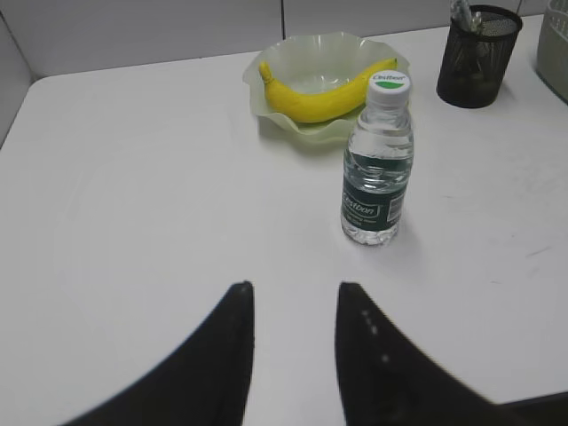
[request] Compute the depth of the bottle at pixel column 377, row 163 in camera coordinates. Tell me briefly.
[reply] Roughly 0.357 m.
[request] What's the distance to the spot at column 490, row 277 from the camera position? Tell me briefly.
[reply] 0.400 m or so.
[request] Is the spot at column 140, row 182 or is the spot at column 139, row 13 the farther one from the camera? Tell me briefly.
[reply] Looks like the spot at column 139, row 13.
[request] Ranking the spot at column 135, row 191 and the spot at column 273, row 32 by distance from the camera, which comes out farther? Tell me briefly.
[reply] The spot at column 273, row 32.
[request] What is the distance between the camera and the spot at column 76, row 215? Tell me briefly.
[reply] 0.480 m, roughly.
[request] How far is the spot at column 76, row 215 located from the bottle at pixel column 377, row 163? Tell me briefly.
[reply] Around 0.331 m.
[request] Depth estimate for the spot at column 283, row 130, please. Tell me briefly.
[reply] 0.564 m or so.
[request] What's the 3D distance the spot at column 139, row 13 to the spot at column 273, row 32? Tell me briefly.
[reply] About 0.199 m.
